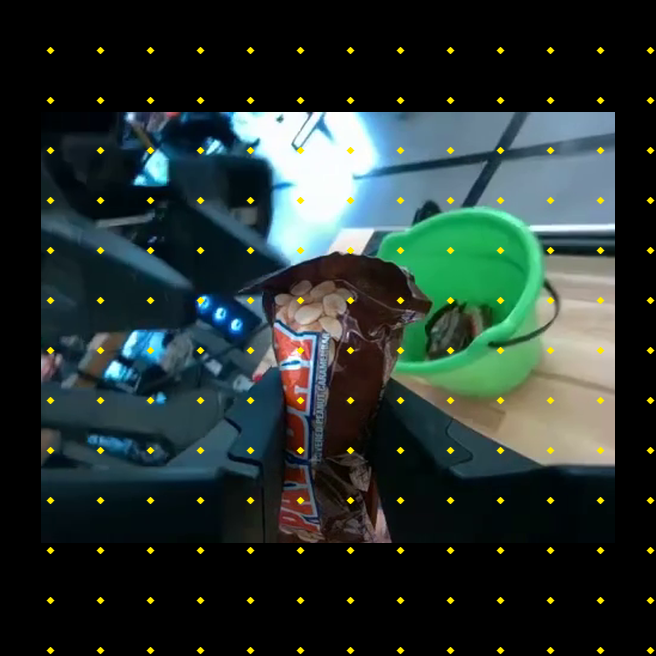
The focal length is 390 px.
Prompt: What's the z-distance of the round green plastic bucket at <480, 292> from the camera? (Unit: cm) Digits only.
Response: 43

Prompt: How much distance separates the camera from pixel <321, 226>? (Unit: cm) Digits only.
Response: 249

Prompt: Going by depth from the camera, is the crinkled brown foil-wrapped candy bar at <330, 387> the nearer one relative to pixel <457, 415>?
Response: Yes.

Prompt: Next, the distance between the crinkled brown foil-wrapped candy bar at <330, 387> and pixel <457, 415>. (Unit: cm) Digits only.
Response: 37

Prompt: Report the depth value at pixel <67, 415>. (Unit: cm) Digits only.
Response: 38

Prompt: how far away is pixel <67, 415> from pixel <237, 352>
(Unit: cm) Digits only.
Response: 130

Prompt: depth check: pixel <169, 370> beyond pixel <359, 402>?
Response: Yes.

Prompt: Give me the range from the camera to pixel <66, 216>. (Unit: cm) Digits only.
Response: 11

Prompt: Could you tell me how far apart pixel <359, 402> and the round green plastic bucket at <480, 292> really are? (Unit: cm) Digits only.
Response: 38

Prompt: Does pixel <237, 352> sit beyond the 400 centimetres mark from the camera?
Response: No.

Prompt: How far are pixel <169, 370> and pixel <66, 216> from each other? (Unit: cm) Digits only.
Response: 195

